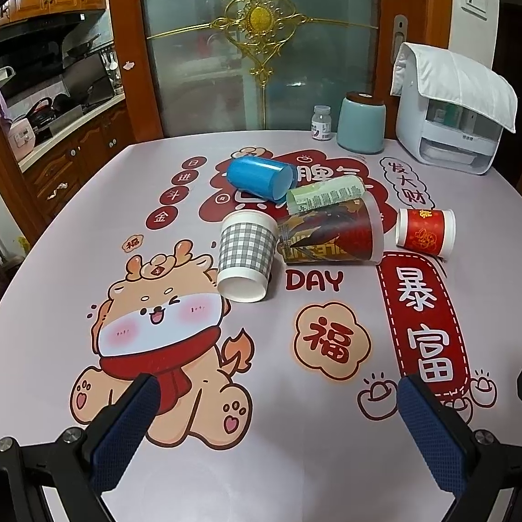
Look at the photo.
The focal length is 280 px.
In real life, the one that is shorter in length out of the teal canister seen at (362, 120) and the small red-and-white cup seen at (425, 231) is the small red-and-white cup.
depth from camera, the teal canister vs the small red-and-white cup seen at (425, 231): farther
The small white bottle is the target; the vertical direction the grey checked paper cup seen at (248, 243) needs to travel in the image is up.
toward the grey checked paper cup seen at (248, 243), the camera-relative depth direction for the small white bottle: closer
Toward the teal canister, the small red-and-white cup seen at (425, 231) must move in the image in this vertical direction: up.
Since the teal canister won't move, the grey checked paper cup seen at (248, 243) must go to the right in the image to meet it.
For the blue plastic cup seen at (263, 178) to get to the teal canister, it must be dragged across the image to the right.
